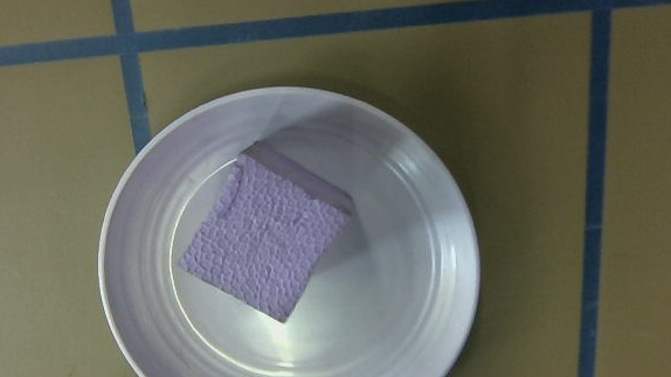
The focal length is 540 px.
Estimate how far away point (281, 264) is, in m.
0.237
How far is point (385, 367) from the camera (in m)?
0.310
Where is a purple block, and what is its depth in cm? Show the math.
Location: (261, 241)
Endpoints: (218, 202), (317, 261)
Apparent size = √((317 - 218)² + (261 - 202)²) = 115 px
Physical size ≈ 5.0 cm
Depth = focal length · physical size / apparent size = 540 · 5.0 / 115 = 23.5 cm
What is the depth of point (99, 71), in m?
0.280
